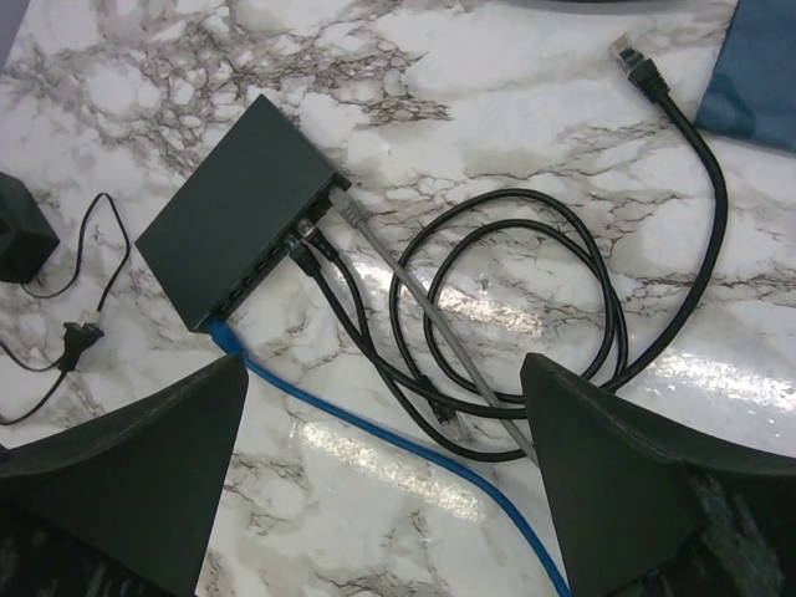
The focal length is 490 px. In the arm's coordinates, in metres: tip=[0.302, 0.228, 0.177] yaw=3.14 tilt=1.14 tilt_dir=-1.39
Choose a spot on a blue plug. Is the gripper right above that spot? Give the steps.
Blue plug: pixel (222, 330)
Going straight down, the gripper lands at: (486, 388)
Gap right in the image ≈ -0.187 m
Gap up in the image ≈ 0.047 m
Image right, in the arm's axes = (cos(yaw), sin(yaw)) = (cos(3.14), sin(3.14)) = (-1.000, 0.002)
Image up, in the arm's axes = (-sin(yaw), cos(yaw)) = (-0.002, -1.000)
Move = gap right × image right + gap up × image up = -0.187 × (-1.000, 0.002) + 0.047 × (-0.002, -1.000) = (0.187, -0.047) m
Target = tip + move = (0.302, 0.228) + (0.187, -0.047) = (0.489, 0.181) m
Distance to move = √(0.187² + (-0.047)²) = 0.193 m
Lined up (within 0.02 m)? 0.193 ≥ 0.02, so no
